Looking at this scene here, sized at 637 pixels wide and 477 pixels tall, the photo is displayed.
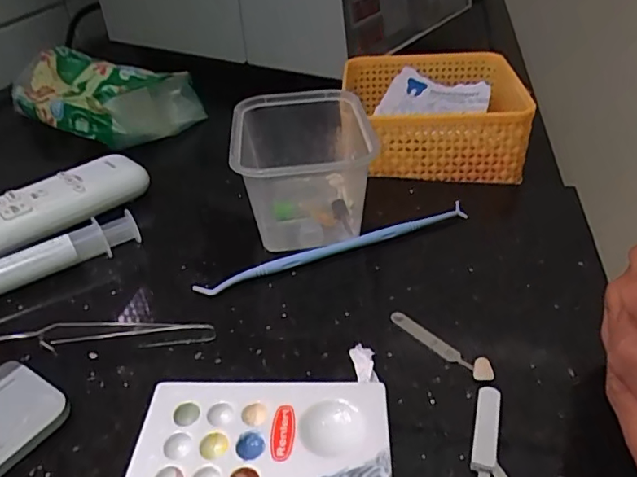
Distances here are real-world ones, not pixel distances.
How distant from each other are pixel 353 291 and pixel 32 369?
0.154m

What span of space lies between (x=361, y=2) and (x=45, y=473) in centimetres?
46.7

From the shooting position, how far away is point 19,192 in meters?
0.337

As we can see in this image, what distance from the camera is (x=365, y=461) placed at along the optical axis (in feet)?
0.614

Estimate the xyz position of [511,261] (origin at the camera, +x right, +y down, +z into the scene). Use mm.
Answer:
(106, 13, 289)

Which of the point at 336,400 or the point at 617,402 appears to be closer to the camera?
the point at 617,402

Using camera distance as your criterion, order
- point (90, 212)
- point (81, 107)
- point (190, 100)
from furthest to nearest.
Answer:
point (190, 100) > point (81, 107) > point (90, 212)

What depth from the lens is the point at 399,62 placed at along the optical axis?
455mm

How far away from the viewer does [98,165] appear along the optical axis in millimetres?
360

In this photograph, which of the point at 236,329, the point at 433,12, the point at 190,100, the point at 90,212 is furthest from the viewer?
the point at 433,12

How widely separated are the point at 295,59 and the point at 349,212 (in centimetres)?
32.2

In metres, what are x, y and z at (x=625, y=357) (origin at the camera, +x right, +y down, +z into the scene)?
(0.096, 0.037, 0.166)

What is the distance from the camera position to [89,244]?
304 mm

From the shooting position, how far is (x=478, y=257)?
29.2 cm

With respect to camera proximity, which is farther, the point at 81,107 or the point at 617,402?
the point at 81,107

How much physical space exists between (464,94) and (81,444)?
0.368m

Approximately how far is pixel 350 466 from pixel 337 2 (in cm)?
50.9

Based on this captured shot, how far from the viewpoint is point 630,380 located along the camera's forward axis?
0.542 ft

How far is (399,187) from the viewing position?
35.8 centimetres

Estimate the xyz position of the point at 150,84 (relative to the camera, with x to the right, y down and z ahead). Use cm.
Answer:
(-15.2, -13.9, 47.8)

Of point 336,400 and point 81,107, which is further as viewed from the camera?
point 81,107

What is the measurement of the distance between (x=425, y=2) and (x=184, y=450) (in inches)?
22.77

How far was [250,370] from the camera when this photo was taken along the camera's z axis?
0.236 metres
